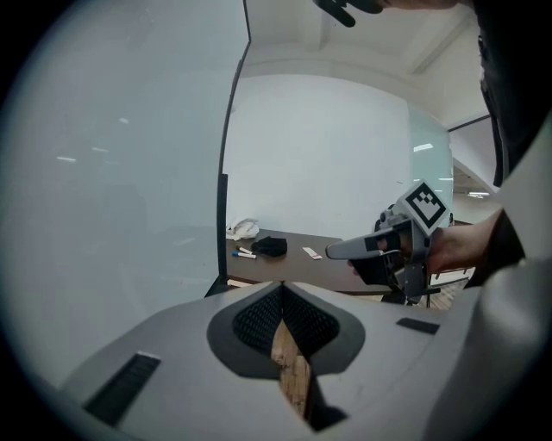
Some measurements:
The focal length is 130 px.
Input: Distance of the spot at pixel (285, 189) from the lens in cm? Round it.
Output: 123cm
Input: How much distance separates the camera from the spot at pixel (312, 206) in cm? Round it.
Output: 122cm
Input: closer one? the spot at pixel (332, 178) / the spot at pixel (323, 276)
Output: the spot at pixel (323, 276)
